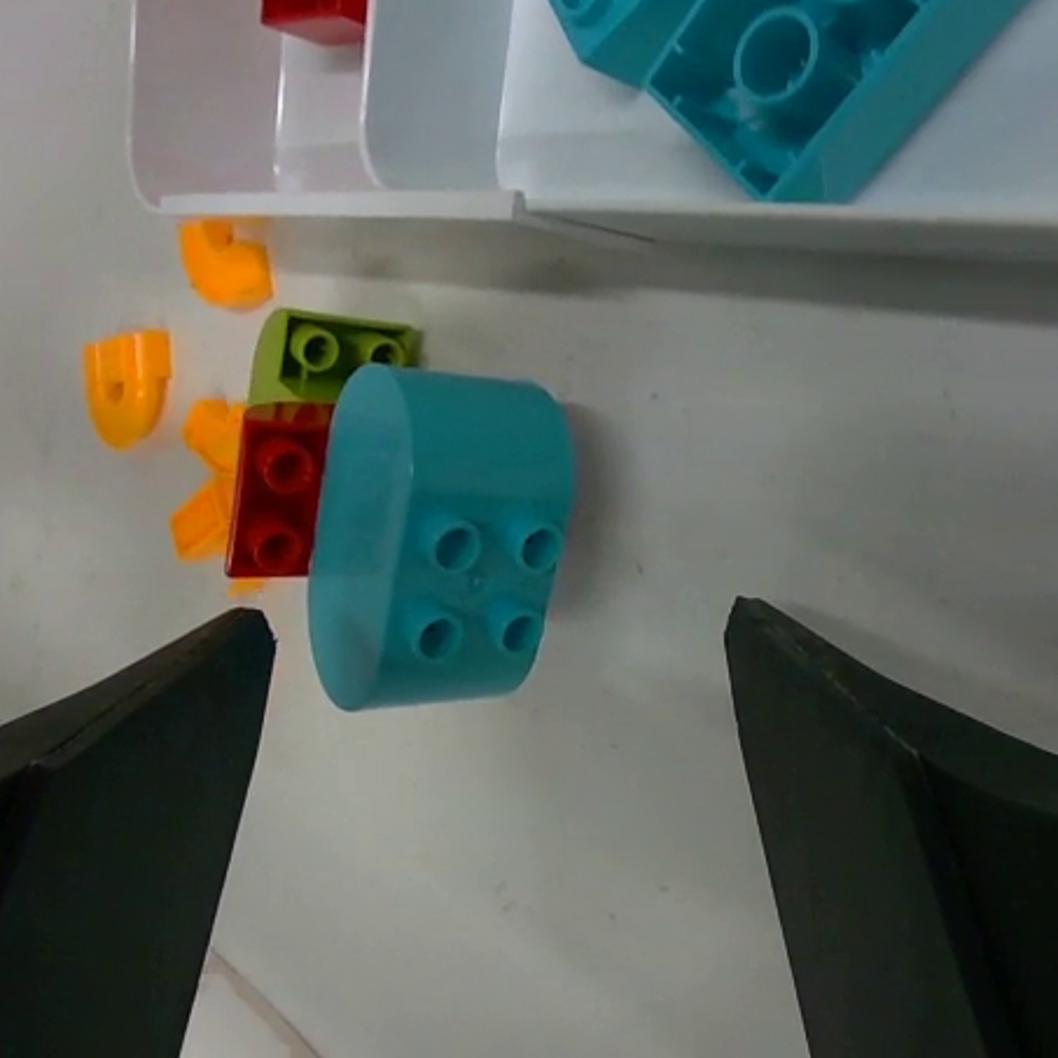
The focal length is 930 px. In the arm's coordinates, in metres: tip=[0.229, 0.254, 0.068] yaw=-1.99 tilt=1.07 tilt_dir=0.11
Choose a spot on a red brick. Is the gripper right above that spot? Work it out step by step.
Red brick: at (281, 486)
Spot straight below the gripper: (658, 597)
Offset right in the picture ≈ -0.044 m
Offset up in the picture ≈ 0.023 m
Picture right, in the arm's axes = (cos(yaw), sin(yaw)) = (cos(-1.99), sin(-1.99)) = (-0.407, -0.913)
Picture up, in the arm's axes = (-sin(yaw), cos(yaw)) = (0.913, -0.407)
Move = offset right * picture right + offset up * picture up = -0.044 * (-0.407, -0.913) + 0.023 * (0.913, -0.407) = (0.039, 0.031) m
New position = tip + move = (0.229, 0.254) + (0.039, 0.031) = (0.268, 0.285) m
Distance to move = sqrt(0.039^2 + 0.031^2) = 0.050 m
Lined up (within 0.02 m)? 0.050 >= 0.02, so no
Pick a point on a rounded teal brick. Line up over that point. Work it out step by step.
Rounded teal brick: at (444, 545)
Spot straight below the gripper: (658, 597)
Offset right in the picture ≈ -0.007 m
Offset up in the picture ≈ 0.012 m
Picture right, in the arm's axes = (cos(yaw), sin(yaw)) = (cos(-1.99), sin(-1.99)) = (-0.407, -0.913)
Picture up, in the arm's axes = (-sin(yaw), cos(yaw)) = (0.913, -0.407)
Move = offset right * picture right + offset up * picture up = -0.007 * (-0.407, -0.913) + 0.012 * (0.913, -0.407) = (0.014, 0.002) m
New position = tip + move = (0.229, 0.254) + (0.014, 0.002) = (0.243, 0.256) m
Distance to move = sqrt(0.014^2 + 0.002^2) = 0.014 m
Lined up to begin with (within 0.02 m)? 0.014 < 0.02, so yes
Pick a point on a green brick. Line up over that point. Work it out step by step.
Green brick: at (335, 353)
Spot straight below the gripper: (658, 597)
Offset right in the picture ≈ -0.066 m
Offset up in the picture ≈ 0.053 m
Picture right, in the arm's axes = (cos(yaw), sin(yaw)) = (cos(-1.99), sin(-1.99)) = (-0.407, -0.913)
Picture up, in the arm's axes = (-sin(yaw), cos(yaw)) = (0.913, -0.407)
Move = offset right * picture right + offset up * picture up = -0.066 * (-0.407, -0.913) + 0.053 * (0.913, -0.407) = (0.075, 0.039) m
New position = tip + move = (0.229, 0.254) + (0.075, 0.039) = (0.304, 0.293) m
Distance to move = sqrt(0.075^2 + 0.039^2) = 0.085 m
Lined up to begin with (within 0.02 m)? 0.085 >= 0.02, so no
